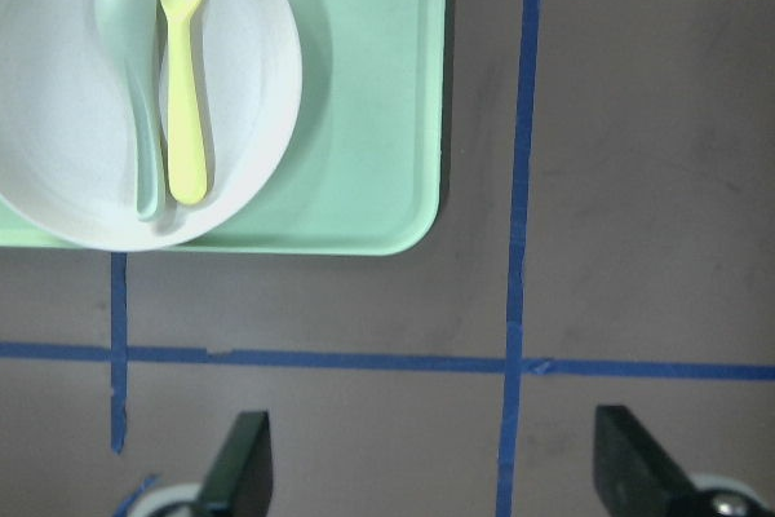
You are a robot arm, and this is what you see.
The lateral correction needed for the plate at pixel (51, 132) is to the left.
For pointing at the plate, the required shift in the wrist image is up.
The camera depth at the plate is 35.4 centimeters.
